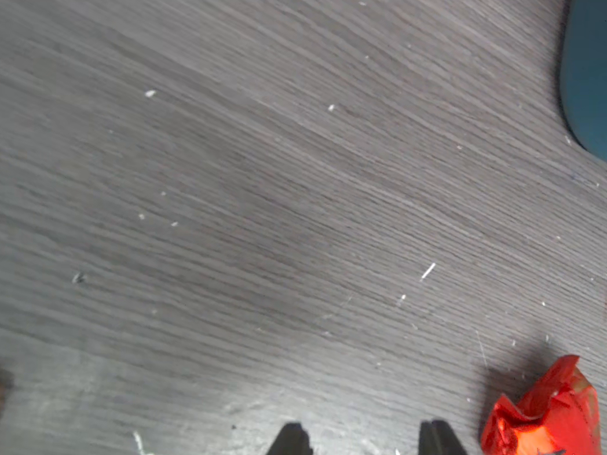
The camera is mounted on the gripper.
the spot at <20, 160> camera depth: 14.2 cm
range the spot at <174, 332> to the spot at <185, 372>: 1.4 cm
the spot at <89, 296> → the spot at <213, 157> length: 6.2 cm
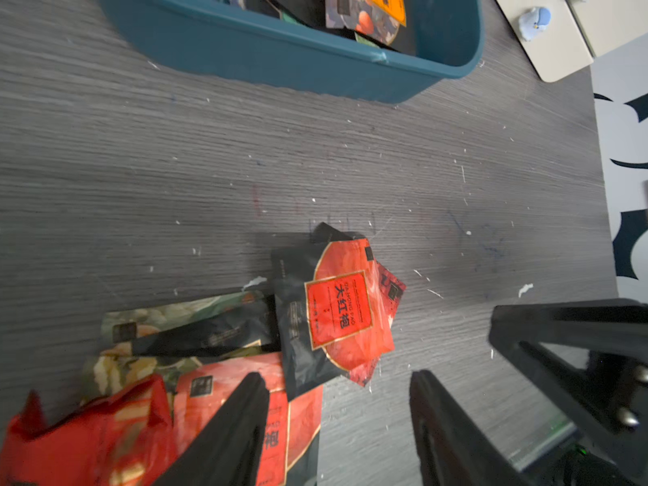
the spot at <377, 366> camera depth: 20.5 cm
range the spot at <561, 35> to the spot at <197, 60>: 42.2 cm
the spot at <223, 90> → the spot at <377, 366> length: 20.6 cm
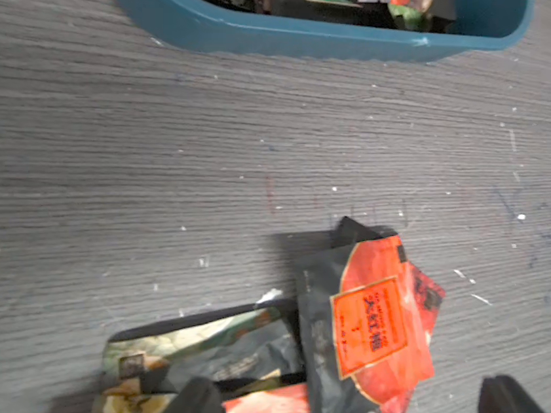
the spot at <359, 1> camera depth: 21.1 cm
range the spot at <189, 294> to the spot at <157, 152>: 6.2 cm
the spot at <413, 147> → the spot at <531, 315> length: 15.6 cm
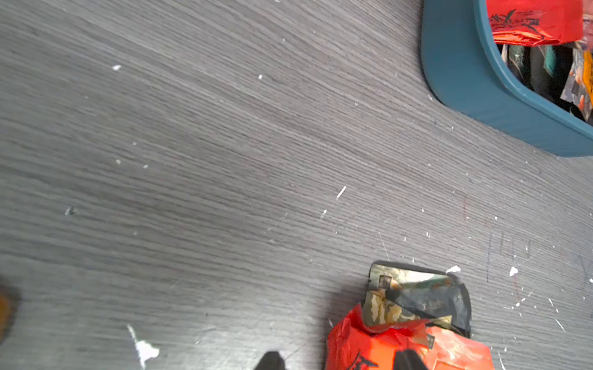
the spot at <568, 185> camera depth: 28.6 cm
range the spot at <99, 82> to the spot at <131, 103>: 1.4 cm
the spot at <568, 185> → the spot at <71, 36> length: 41.5 cm
